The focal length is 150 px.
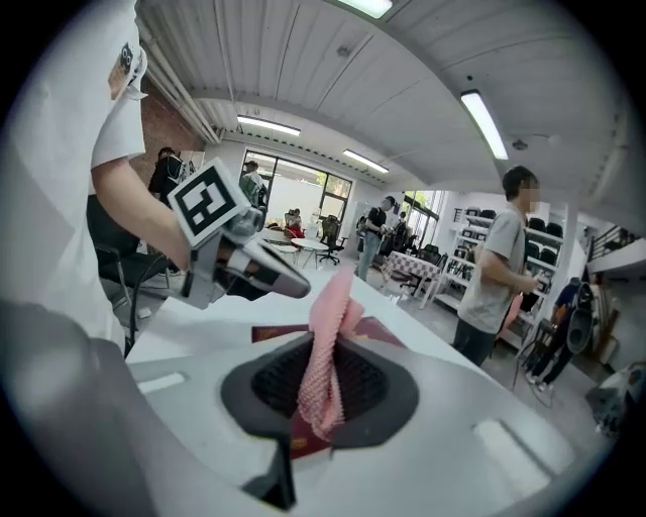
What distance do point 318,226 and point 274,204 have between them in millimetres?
1546

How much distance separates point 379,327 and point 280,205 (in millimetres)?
4811

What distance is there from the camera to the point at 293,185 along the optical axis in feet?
14.644

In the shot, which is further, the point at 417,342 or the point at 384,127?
the point at 384,127

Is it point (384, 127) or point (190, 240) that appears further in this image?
point (384, 127)

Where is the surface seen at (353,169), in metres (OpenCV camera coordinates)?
(0.975, -2.812, 4.481)

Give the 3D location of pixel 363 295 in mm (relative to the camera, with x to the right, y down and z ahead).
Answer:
(140, 137, 510)

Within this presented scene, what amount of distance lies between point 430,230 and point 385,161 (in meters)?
4.385

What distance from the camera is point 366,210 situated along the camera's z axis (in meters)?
4.895

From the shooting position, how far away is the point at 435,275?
2.178m

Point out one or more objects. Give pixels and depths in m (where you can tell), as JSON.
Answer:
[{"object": "cloth", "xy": [326, 343]}, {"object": "book", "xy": [382, 331], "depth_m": 0.239}]

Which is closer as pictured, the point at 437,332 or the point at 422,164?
the point at 437,332

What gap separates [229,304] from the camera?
28.8 cm

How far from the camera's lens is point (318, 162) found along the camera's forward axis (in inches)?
161.83

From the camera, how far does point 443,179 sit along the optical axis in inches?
120.60

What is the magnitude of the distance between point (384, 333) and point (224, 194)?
306mm

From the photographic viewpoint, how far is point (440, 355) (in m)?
0.261

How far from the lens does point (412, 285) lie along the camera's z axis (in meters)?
3.319
